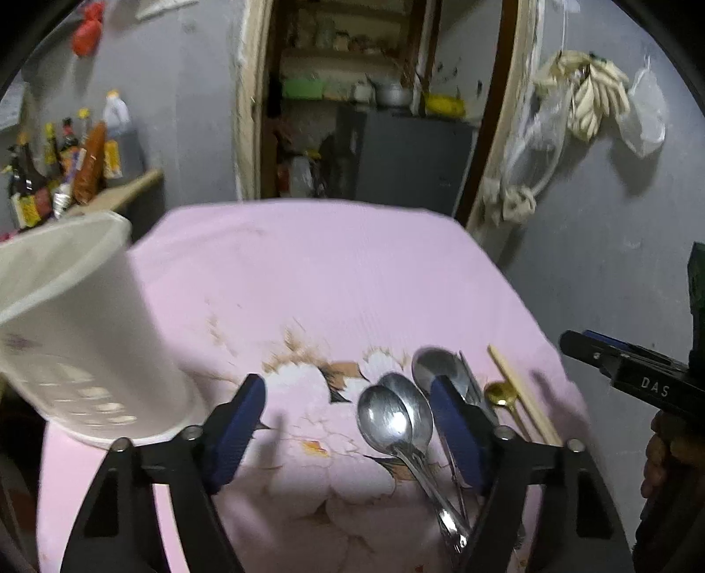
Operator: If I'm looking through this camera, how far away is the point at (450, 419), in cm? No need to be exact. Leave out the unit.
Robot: 9
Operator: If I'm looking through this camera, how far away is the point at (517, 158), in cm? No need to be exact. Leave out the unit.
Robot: 54
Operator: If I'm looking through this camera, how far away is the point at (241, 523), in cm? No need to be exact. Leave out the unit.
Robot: 10
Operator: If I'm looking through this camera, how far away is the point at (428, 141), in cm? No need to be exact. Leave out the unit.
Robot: 90
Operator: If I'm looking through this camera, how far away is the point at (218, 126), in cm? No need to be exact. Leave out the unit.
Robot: 48
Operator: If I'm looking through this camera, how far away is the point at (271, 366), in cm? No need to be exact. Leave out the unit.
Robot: 18
